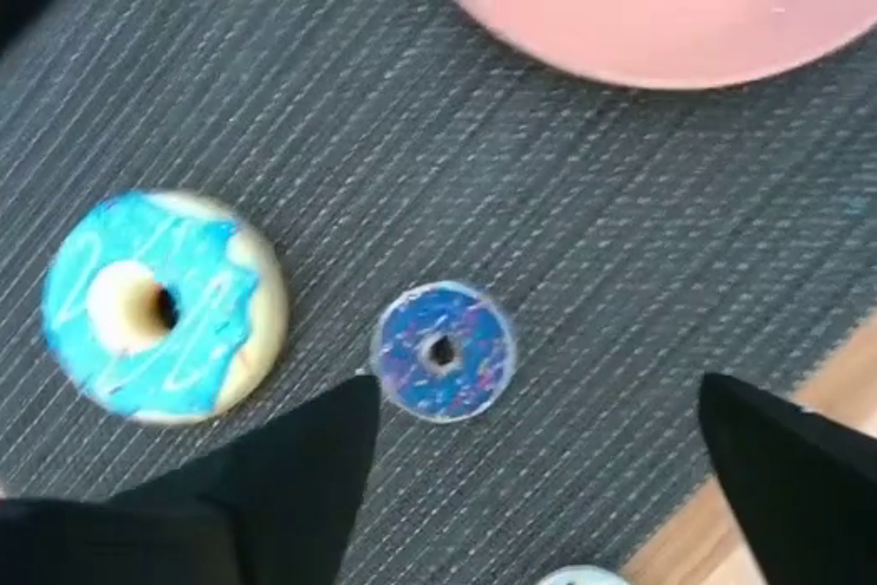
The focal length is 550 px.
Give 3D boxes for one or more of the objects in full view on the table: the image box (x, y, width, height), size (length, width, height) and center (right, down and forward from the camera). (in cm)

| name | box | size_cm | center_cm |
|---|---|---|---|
| blue frosted donut | [42, 191, 245, 231] | [7.8, 7.6, 2.9] | [-9.1, 0.5, 20.4] |

